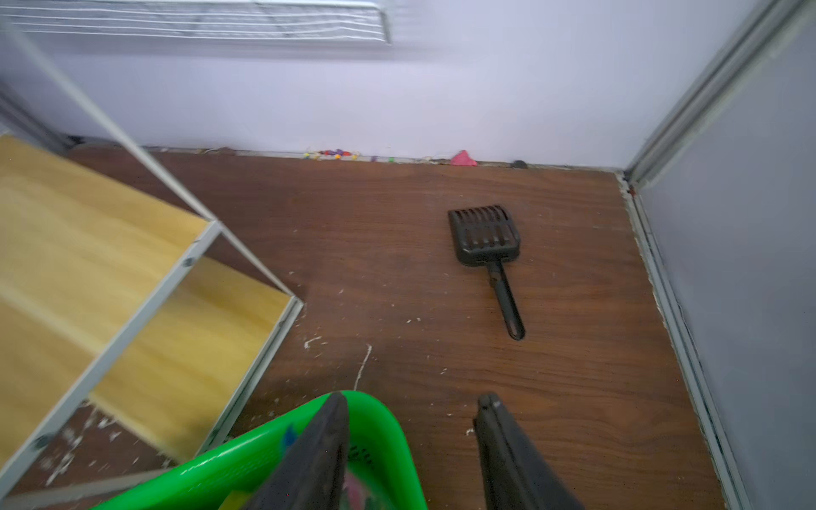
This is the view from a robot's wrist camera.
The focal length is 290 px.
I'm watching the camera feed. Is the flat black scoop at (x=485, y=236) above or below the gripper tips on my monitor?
Above
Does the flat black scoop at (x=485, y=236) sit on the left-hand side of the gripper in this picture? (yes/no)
No
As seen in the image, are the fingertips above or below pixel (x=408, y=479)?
Above
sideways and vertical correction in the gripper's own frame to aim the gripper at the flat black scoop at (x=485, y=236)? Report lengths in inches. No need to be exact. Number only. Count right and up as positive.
(4, -4)
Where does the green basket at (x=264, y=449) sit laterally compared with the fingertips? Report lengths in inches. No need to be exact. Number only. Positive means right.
-6
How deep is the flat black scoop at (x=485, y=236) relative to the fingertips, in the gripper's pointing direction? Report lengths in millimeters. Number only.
341
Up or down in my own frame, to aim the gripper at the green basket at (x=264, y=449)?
down
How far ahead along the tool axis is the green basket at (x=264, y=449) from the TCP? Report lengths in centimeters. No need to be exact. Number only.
10
